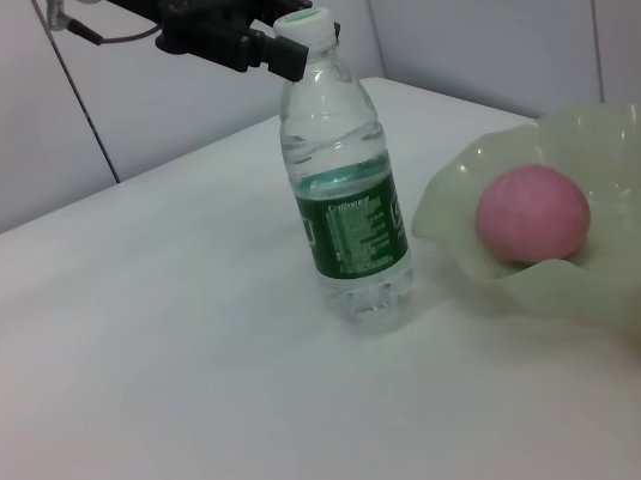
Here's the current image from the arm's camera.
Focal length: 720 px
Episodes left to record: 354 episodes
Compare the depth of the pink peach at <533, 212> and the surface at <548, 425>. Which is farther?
the pink peach at <533, 212>
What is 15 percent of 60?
It is 9.
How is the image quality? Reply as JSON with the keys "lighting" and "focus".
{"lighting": "soft and somewhat dim", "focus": "slightly soft"}
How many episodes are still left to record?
There are 354 episodes left to record.
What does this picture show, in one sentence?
Black gripper fingers are at the cap of a tilted, partly filled bottle on a white surface, beside a pale green dish with a pink round item in it.
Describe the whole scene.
A clear plastic bottle with a green label and a pale cap is tilted on a white surface, with black gripper fingers at its top. To the right is a pale green dish with a wavy rim holding a round pink object. Pale panels with dark seams stand behind the surface.
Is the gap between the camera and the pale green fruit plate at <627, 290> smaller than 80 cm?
yes
